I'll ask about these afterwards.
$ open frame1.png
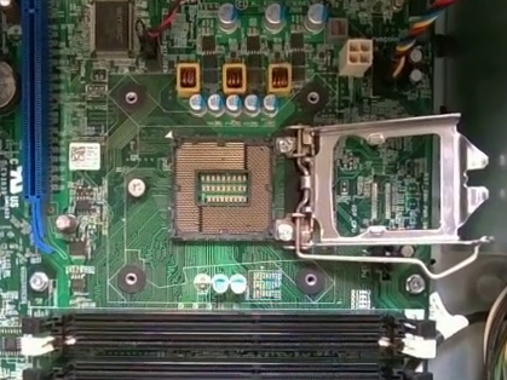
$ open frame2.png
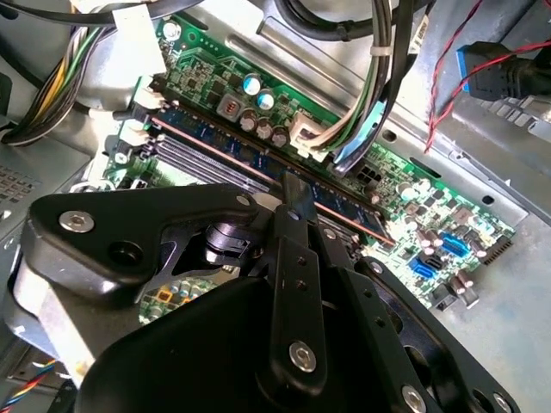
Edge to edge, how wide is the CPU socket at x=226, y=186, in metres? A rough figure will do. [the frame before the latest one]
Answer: 0.04 m
